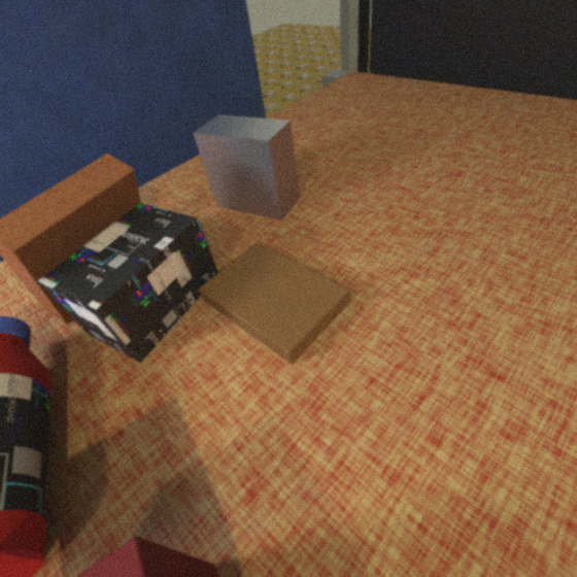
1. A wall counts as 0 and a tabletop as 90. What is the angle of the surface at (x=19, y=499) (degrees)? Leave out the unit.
18
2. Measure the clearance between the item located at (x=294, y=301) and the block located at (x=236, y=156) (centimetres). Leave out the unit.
5.0
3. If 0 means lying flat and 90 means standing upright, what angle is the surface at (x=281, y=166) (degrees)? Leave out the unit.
90
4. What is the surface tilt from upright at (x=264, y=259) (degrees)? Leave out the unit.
90
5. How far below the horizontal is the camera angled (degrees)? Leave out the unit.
47
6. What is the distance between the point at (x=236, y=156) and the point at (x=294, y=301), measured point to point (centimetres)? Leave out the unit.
14.4
